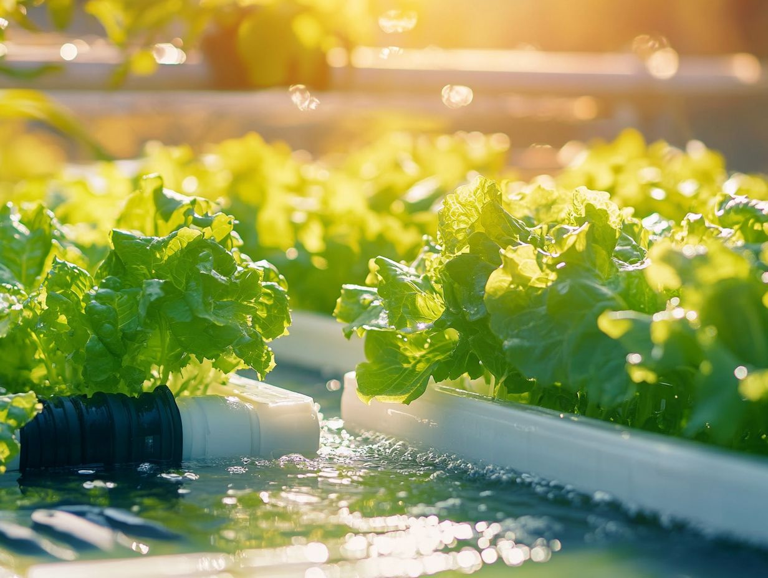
| the black plastic fitting at column 103, row 431 estimated length (metres) | 0.12 |
| required jaw opening for the black plastic fitting at column 103, row 431 (metres) | 0.05 |
